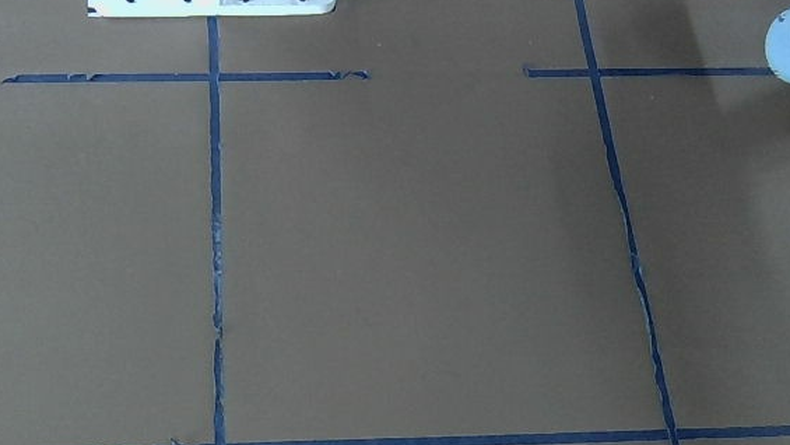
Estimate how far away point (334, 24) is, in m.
1.029
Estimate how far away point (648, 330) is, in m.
0.900
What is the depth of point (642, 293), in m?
0.917
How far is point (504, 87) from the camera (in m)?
1.011
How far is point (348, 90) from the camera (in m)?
1.001
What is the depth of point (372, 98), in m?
0.998
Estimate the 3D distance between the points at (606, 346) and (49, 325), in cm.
50.8
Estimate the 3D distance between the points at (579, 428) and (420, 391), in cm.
14.3
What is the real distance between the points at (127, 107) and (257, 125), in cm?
13.2
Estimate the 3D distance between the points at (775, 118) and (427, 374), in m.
0.484
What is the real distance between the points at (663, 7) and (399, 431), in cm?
58.7
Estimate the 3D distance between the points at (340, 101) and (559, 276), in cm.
28.4
